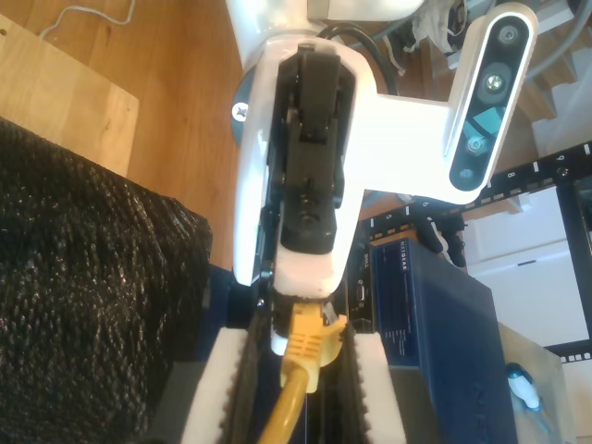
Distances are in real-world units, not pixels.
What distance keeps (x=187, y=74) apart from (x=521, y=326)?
217.6cm

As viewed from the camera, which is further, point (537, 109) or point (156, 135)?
point (537, 109)

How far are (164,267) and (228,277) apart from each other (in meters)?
0.156

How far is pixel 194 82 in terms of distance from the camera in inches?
83.75

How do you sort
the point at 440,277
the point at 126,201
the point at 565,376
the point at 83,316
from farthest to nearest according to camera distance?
1. the point at 565,376
2. the point at 440,277
3. the point at 126,201
4. the point at 83,316

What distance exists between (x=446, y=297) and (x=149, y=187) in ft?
4.329

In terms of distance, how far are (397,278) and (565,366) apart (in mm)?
657

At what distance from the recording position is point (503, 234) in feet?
10.720

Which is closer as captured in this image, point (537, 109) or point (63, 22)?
point (63, 22)

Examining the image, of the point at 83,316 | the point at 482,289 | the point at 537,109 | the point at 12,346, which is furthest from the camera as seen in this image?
the point at 537,109

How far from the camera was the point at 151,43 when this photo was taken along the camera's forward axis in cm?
203.8

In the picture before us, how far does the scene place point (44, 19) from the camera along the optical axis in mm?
1765

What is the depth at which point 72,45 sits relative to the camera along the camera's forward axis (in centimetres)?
178.4

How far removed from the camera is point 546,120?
3.464m

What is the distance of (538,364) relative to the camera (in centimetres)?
92.5

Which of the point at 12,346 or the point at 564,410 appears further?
the point at 564,410

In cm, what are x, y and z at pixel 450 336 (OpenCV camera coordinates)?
(15.8, 12.4, 60.4)

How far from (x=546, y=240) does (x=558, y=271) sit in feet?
0.599

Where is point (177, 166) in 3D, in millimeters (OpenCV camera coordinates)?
(-421, -178, 1888)

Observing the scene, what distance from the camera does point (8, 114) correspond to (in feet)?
2.021

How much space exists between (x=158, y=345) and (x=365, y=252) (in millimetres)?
236

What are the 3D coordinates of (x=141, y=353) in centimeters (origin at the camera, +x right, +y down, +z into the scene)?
(-15.7, 13.0, 55.1)

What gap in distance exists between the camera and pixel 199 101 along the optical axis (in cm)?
210.2
